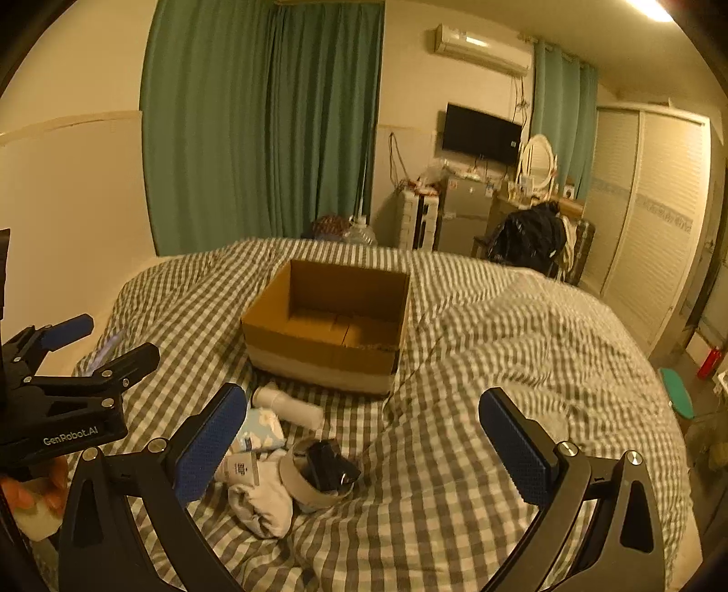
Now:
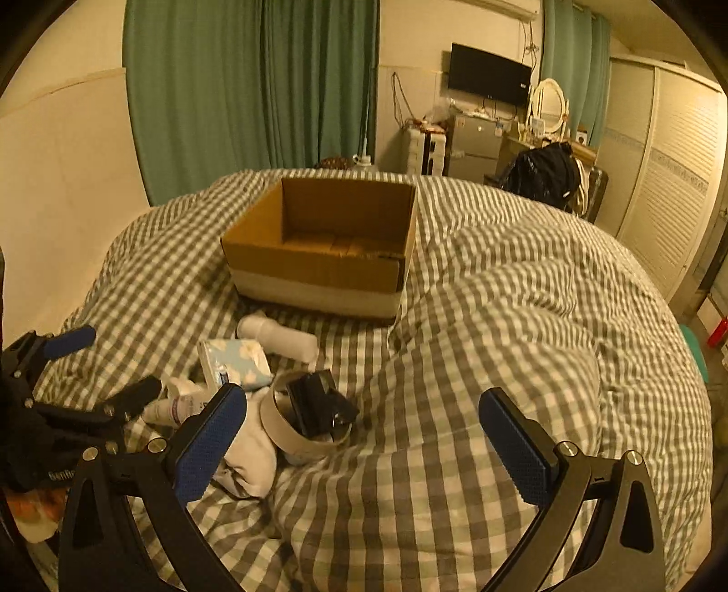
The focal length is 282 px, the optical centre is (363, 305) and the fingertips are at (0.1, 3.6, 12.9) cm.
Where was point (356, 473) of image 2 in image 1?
[362, 517]
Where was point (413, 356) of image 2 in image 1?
[404, 429]
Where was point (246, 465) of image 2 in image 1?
[272, 512]
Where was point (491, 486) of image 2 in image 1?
[461, 524]
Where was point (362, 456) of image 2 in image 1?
[365, 505]
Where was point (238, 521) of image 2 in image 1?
[265, 555]
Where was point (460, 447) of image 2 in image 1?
[439, 498]
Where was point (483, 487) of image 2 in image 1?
[455, 525]
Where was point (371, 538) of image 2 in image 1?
[375, 562]
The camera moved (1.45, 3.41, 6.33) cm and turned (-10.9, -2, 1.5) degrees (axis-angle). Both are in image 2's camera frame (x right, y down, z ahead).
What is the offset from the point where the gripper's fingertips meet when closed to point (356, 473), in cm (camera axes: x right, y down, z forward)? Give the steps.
Same point in image 1: (362, 517)
Lens distortion: too large to triangulate
Depth by eye ≈ 15.5 cm
Right of the camera ≈ -0.4 cm
Down from the camera ≈ 10.6 cm
From the fingertips = (right, down, depth) - fingertips = (-0.4, 10.6, 15.5) - (0.1, 3.6, 12.9) = (-0.5, 7.0, 2.6) cm
If I closed now, would that point be between the fingertips? no
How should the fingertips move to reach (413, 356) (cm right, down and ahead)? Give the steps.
Same point in image 1: (404, 429)
Lens distortion: too large to triangulate
Depth by eye ≈ 25.4 cm
Right of the camera = (x - centre x) * depth / focal length = (413 - 363) * 25.4 / 282 = 4.5 cm
Down from the camera = (y - centre y) * depth / focal length = (356 - 305) * 25.4 / 282 = 4.6 cm
From the fingertips = (right, down, depth) - fingertips = (4.5, 4.6, 25.4) - (0.1, 3.6, 12.9) = (4.4, 1.0, 12.5) cm
If I closed now, would that point be between the fingertips? no
